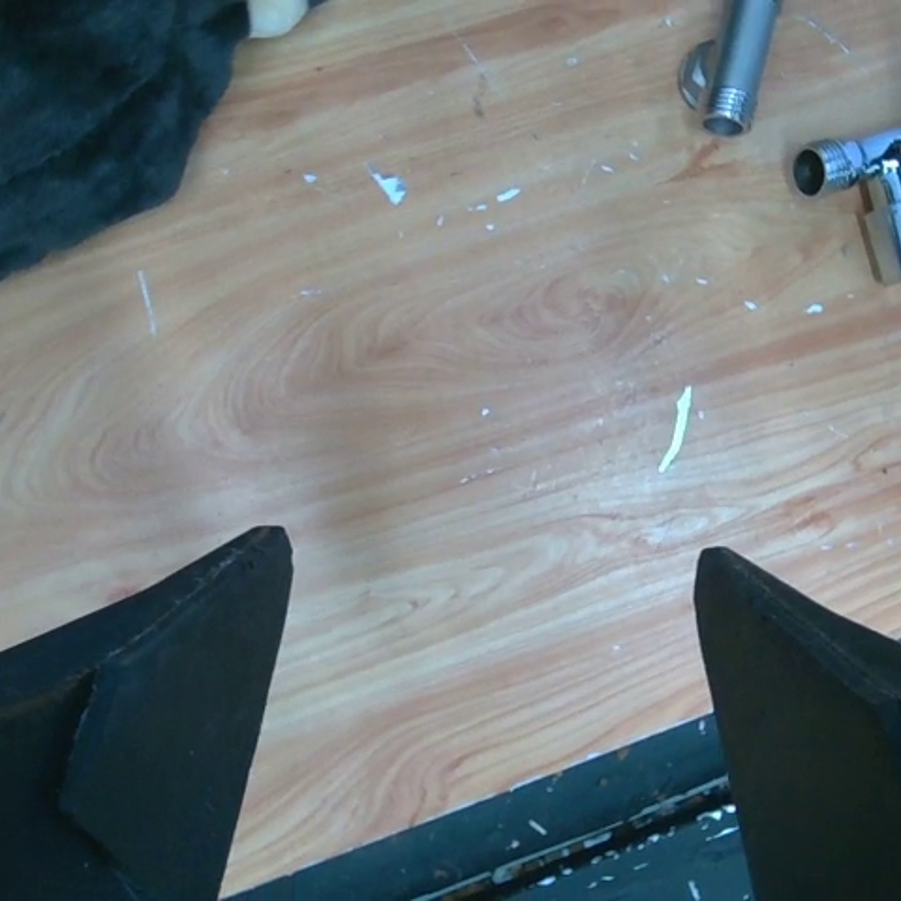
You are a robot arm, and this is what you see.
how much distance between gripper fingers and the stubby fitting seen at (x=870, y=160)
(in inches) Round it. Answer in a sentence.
The distance separating the stubby fitting seen at (x=870, y=160) from the fingertips is 9in.

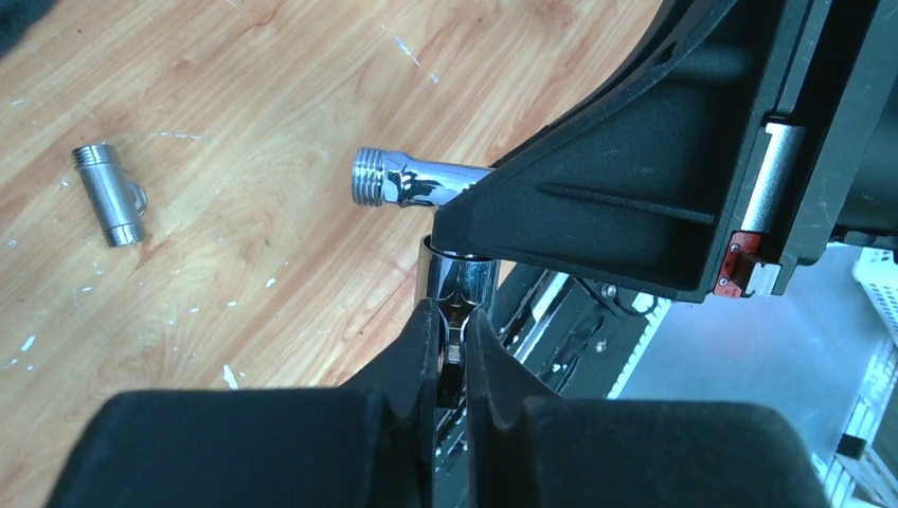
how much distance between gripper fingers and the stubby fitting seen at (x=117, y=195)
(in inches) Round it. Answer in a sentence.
The distance separating the stubby fitting seen at (x=117, y=195) from the fingertips is 8in.

